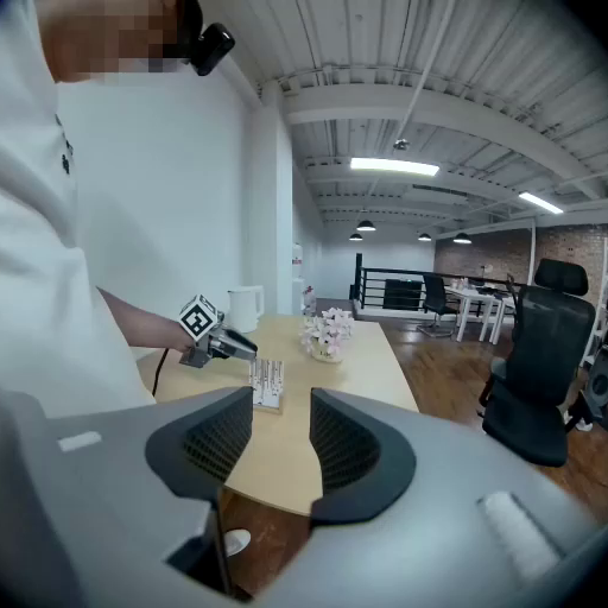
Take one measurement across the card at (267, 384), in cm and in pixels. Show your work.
Actual size ≈ 8.8 cm
Edge pixels: (249, 384), (283, 384)
Apparent size = 283 - 249 = 34 px
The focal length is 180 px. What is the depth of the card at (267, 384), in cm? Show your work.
Distance from the camera = focal length * actual size / apparent size = 180 * 8.8 / 34 = 46.6 cm
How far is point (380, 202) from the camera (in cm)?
424.2
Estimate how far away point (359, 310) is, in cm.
355.0
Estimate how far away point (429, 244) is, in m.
4.740
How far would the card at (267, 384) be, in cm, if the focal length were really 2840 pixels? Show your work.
Distance from the camera = focal length * actual size / apparent size = 2840 * 8.8 / 34 = 735.1 cm
